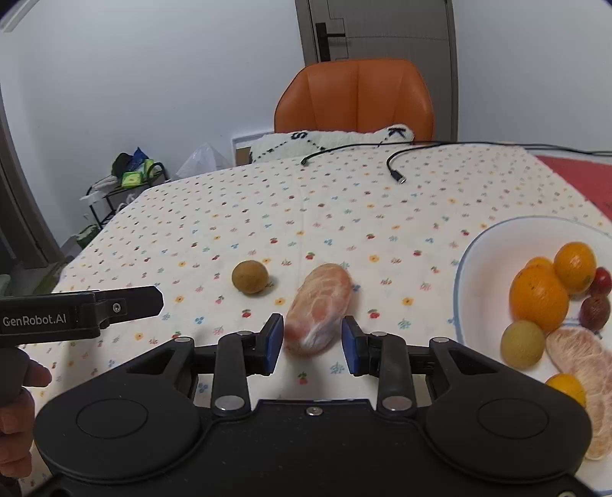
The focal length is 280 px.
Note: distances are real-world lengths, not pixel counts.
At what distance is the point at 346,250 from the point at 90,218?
2.171m

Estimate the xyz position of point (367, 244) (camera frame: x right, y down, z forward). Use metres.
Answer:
(0.045, -0.007, 0.240)

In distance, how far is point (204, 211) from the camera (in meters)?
0.340

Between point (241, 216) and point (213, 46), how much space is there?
4.977 feet

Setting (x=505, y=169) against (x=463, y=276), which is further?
(x=505, y=169)

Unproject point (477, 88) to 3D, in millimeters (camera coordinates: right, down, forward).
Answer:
(847, -860, 1133)

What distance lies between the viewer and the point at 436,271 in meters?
0.204

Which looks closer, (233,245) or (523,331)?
(523,331)

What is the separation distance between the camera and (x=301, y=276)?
0.220m

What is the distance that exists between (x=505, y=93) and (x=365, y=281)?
51.11 inches

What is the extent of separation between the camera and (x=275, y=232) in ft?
0.906

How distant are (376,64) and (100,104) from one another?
1.801 m

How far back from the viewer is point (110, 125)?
4.672ft

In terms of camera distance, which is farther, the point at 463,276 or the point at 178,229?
the point at 178,229

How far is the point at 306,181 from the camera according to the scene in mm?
365

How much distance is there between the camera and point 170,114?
1440 millimetres

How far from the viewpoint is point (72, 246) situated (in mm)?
1909
